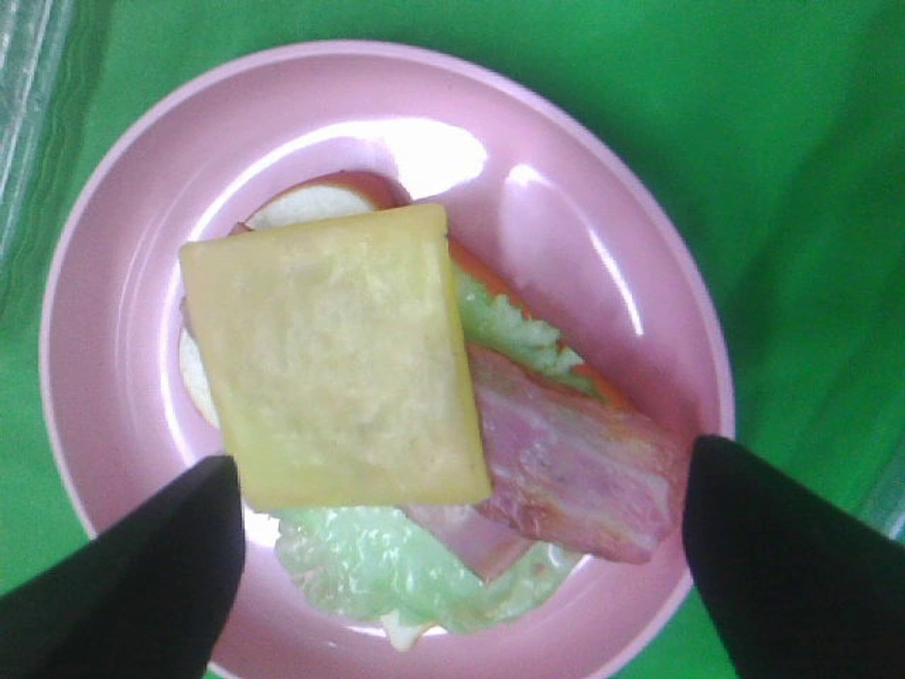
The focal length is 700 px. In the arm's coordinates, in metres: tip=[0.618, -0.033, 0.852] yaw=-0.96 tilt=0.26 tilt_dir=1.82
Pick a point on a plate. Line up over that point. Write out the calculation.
Plate: pixel (539, 197)
Spot straight below the gripper: (514, 355)
Offset right in the image ≈ 0.002 m
Offset up in the image ≈ 0.040 m
Image right, in the arm's axes = (cos(yaw), sin(yaw)) = (cos(-0.96), sin(-0.96)) = (0.574, -0.819)
Image up, in the arm's axes = (-sin(yaw), cos(yaw)) = (0.819, 0.574)
Move = offset right * image right + offset up * image up = 0.002 * (0.574, -0.819) + 0.040 * (0.819, 0.574) = (0.034, 0.021) m
New position = tip + move = (0.618, -0.033) + (0.034, 0.021) = (0.652, -0.012) m
Length of the move = sqrt(0.034^2 + 0.021^2) = 0.040 m
Lined up already (within 0.02 m)? 0.040 >= 0.02, so no
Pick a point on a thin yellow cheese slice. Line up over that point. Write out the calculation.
Thin yellow cheese slice: pixel (328, 326)
Spot straight below the gripper: (514, 355)
Offset right in the image ≈ -0.051 m
Offset up in the image ≈ 0.006 m
Image right, in the arm's axes = (cos(yaw), sin(yaw)) = (cos(-0.96), sin(-0.96)) = (0.574, -0.819)
Image up, in the arm's axes = (-sin(yaw), cos(yaw)) = (0.819, 0.574)
Move = offset right * image right + offset up * image up = -0.051 * (0.574, -0.819) + 0.006 * (0.819, 0.574) = (-0.024, 0.045) m
New position = tip + move = (0.618, -0.033) + (-0.024, 0.045) = (0.594, 0.012) m
Length of the move = sqrt((-0.024)^2 + 0.045^2) = 0.051 m
Lined up already (within 0.02 m)? 0.051 >= 0.02, so no
